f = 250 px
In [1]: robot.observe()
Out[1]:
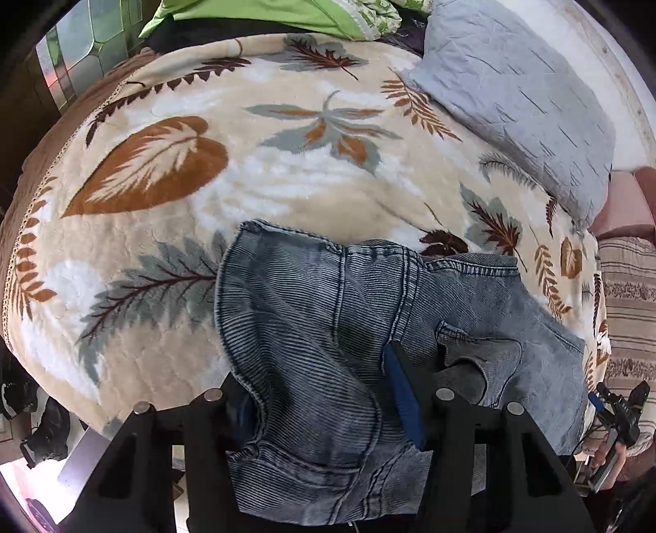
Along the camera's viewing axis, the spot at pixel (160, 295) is 0.148 meters out.
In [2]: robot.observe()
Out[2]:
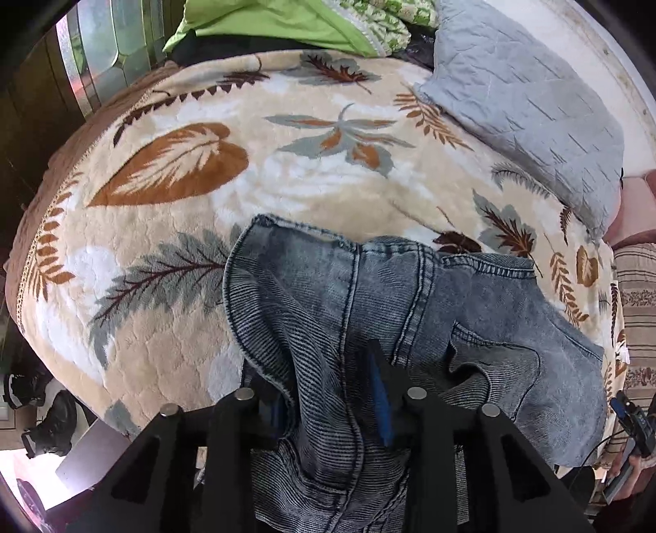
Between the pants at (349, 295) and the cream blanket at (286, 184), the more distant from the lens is the cream blanket.
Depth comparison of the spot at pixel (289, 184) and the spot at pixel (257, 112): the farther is the spot at pixel (257, 112).
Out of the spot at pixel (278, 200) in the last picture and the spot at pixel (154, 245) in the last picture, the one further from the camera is the spot at pixel (278, 200) in the last picture.
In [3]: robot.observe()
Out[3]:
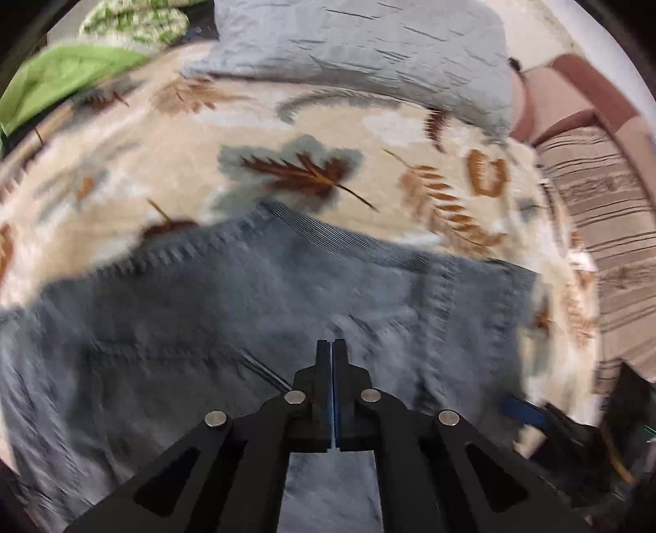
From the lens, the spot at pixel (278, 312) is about 0.154 meters away.
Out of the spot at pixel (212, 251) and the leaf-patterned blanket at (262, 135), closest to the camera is the spot at pixel (212, 251).
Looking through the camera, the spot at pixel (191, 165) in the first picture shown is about 0.175 meters away.
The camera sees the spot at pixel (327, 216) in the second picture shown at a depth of 0.199 meters.
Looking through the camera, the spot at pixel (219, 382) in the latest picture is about 0.126 meters away.
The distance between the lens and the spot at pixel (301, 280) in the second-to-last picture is 0.143 meters.
